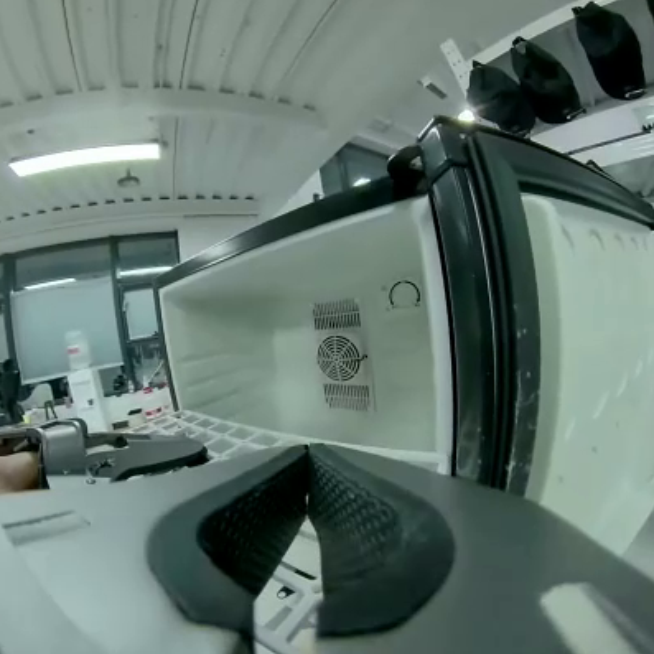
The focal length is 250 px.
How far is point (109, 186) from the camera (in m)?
2.424
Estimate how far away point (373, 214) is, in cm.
17.9
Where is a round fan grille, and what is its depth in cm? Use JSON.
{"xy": [338, 356], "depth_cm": 45.3}
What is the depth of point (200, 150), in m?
2.243
